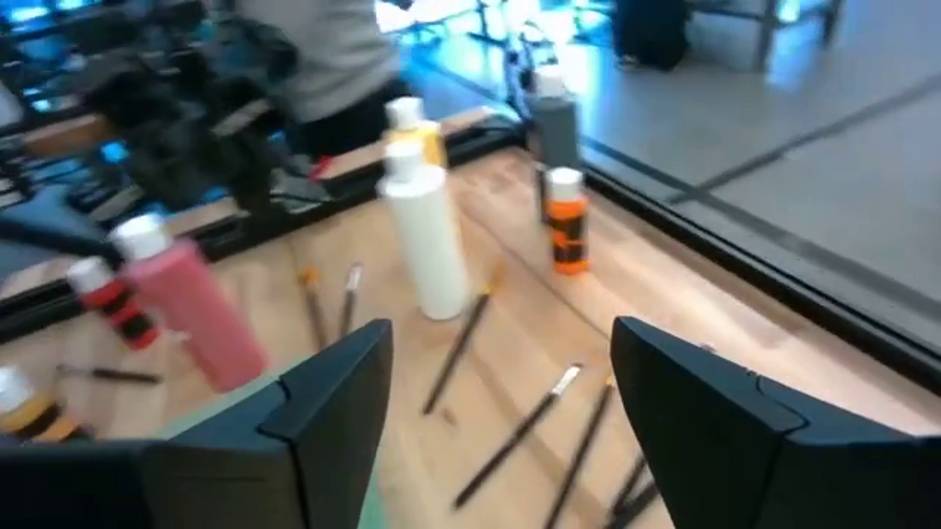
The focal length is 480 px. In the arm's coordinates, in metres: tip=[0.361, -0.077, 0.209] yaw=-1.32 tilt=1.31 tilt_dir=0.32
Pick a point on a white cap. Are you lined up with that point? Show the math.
White cap: at (141, 240)
Going straight down, the gripper lands: below the picture
Error right in the picture ≈ -0.263 m
Error up in the picture ≈ 0.205 m
Picture right, in the arm's axes = (cos(yaw), sin(yaw)) = (cos(-1.32), sin(-1.32)) = (0.248, -0.969)
Picture up, in the arm's axes = (-sin(yaw), cos(yaw)) = (0.969, 0.248)
Move = error right * picture right + error up * picture up = -0.263 * (0.248, -0.969) + 0.205 * (0.969, 0.248) = (0.133, 0.306) m
New position = tip + move = (0.361, -0.077) + (0.133, 0.306) = (0.494, 0.229) m
Distance to move = sqrt(0.133^2 + 0.306^2) = 0.334 m
Lined up (within 0.02 m)? 0.334 >= 0.02, so no
